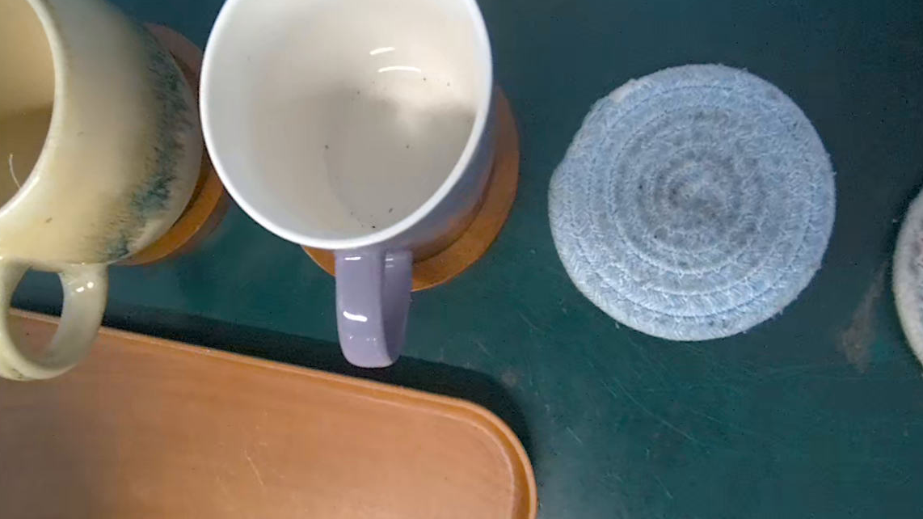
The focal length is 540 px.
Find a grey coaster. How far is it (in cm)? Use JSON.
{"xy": [693, 183], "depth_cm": 22.6}
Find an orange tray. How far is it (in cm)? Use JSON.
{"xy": [94, 499], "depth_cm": 25.9}
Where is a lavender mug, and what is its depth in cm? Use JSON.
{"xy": [348, 48], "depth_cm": 20.5}
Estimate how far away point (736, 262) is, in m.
0.222
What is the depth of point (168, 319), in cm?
26.1
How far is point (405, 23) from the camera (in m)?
0.193
